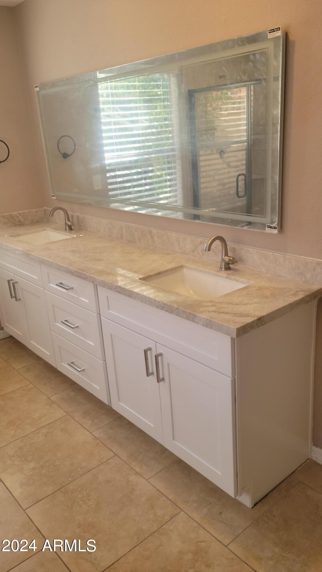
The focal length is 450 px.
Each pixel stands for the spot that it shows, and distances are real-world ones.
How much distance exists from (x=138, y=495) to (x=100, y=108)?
208 cm

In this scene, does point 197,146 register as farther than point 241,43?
Yes

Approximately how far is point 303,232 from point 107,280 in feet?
2.84

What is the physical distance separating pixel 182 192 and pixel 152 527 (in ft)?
4.96

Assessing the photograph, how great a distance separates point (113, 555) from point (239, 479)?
545 mm

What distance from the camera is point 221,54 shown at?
6.15ft

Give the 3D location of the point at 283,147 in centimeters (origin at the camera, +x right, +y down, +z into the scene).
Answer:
(48, -54, 177)

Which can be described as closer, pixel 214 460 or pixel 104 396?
pixel 214 460

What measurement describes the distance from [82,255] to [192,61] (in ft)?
3.71

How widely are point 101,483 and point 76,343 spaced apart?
0.77 metres

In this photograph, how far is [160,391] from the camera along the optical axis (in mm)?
1952

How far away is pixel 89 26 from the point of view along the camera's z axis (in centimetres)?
259

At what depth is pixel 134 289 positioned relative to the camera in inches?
75.0

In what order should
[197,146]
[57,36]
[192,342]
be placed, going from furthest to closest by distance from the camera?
[57,36] > [197,146] > [192,342]

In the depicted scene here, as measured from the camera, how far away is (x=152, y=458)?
7.09ft

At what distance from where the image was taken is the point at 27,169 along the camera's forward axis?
3.50 metres

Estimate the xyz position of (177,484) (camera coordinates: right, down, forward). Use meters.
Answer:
(0.07, 0.87, 1.99)

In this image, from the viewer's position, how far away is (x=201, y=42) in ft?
6.48

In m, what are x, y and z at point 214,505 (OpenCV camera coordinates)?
(0.22, 0.90, 1.87)

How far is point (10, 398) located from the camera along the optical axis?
108 inches

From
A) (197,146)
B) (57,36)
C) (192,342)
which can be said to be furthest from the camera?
(57,36)

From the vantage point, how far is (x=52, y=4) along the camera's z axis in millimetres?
2824

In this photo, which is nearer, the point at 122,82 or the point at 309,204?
the point at 309,204
